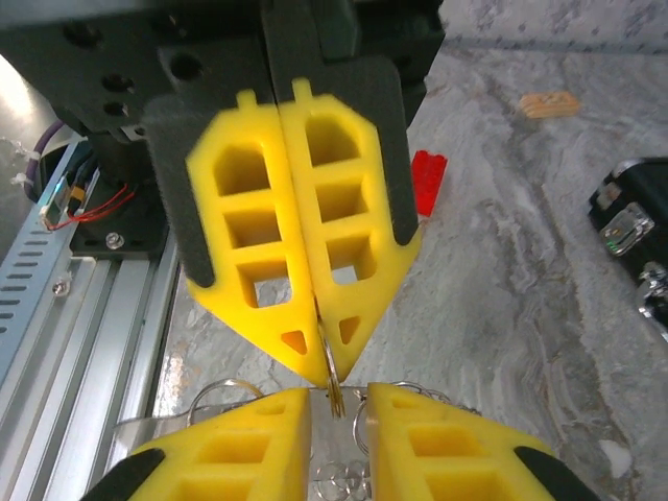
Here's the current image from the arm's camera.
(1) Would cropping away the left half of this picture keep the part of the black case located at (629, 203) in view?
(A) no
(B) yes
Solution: (B) yes
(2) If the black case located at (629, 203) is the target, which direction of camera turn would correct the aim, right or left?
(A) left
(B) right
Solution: (B) right
